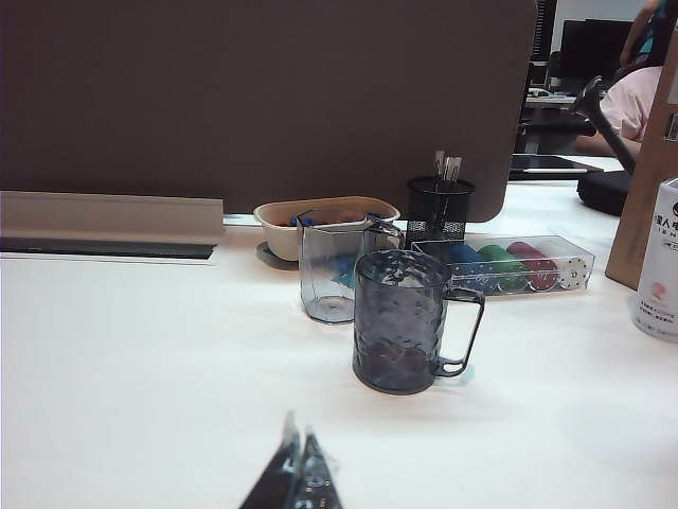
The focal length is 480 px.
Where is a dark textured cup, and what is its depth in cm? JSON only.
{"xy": [404, 292], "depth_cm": 35.4}
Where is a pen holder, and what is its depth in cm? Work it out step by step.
Position in the image: (439, 211)
Edge pixels: (408, 212), (467, 213)
Apparent size = √((467 − 408)² + (213 − 212)²) = 59 px
Physical size ≈ 7.8 cm
Depth = focal length × physical size / apparent size = 480 × 7.8 / 59 = 63.5 cm
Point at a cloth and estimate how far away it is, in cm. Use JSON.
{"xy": [627, 103], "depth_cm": 159.1}
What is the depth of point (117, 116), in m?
0.674
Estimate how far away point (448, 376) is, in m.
0.396
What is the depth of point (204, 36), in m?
0.630
